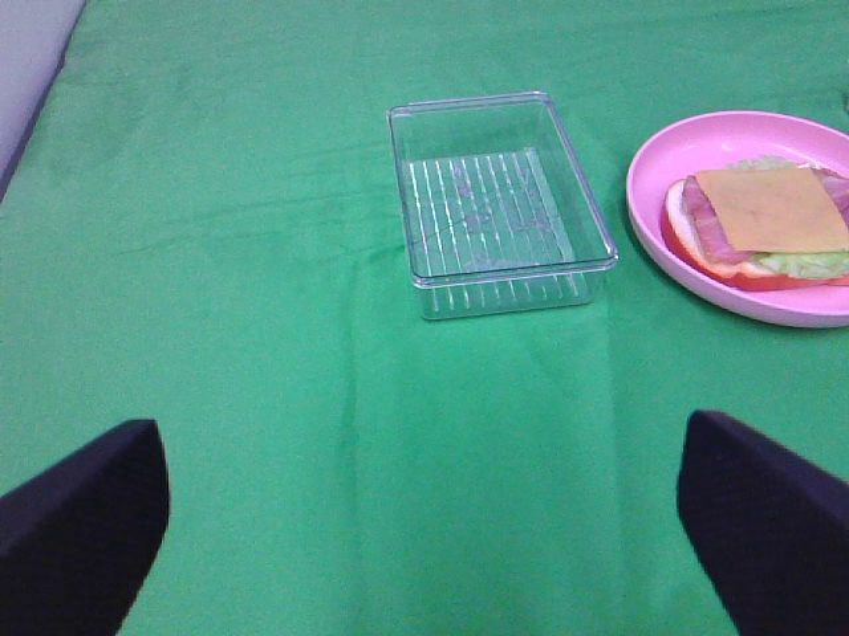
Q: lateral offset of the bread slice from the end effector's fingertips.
Right 22.1 cm.

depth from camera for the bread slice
43.9 cm.

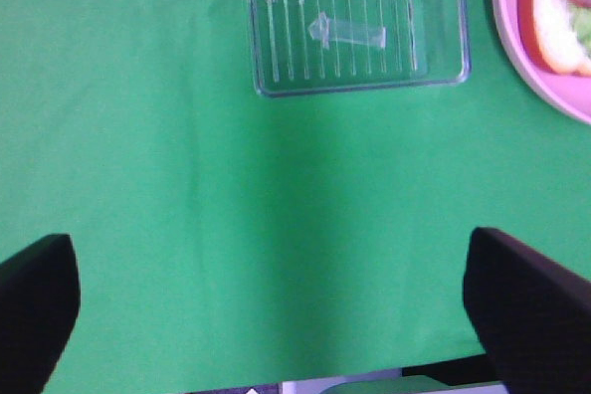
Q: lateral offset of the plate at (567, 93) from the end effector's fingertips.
Right 20.9 cm.

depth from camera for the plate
34.3 cm.

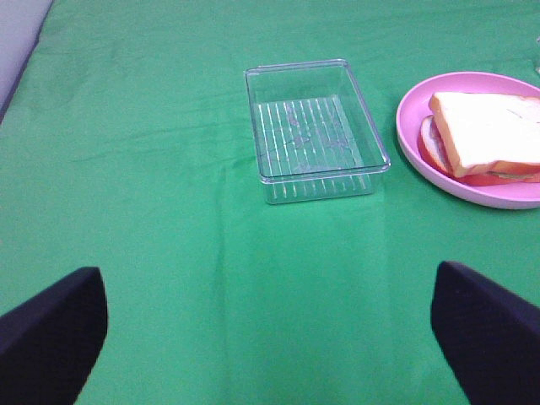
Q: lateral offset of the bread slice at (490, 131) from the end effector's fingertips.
Right 25.7 cm.

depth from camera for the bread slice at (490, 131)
47.7 cm.

